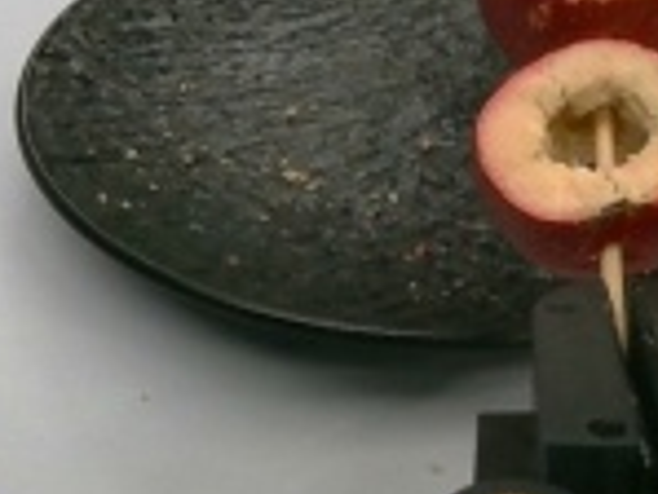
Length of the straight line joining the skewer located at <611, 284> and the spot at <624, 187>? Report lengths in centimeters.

1.3 centimetres.

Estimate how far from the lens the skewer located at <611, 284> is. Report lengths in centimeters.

11.4 centimetres.

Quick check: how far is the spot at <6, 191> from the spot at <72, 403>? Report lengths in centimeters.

7.8 centimetres.

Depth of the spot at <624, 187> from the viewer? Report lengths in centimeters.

11.8 centimetres.

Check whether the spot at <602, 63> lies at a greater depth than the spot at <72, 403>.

No.

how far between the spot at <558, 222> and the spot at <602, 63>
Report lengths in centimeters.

2.4 centimetres.

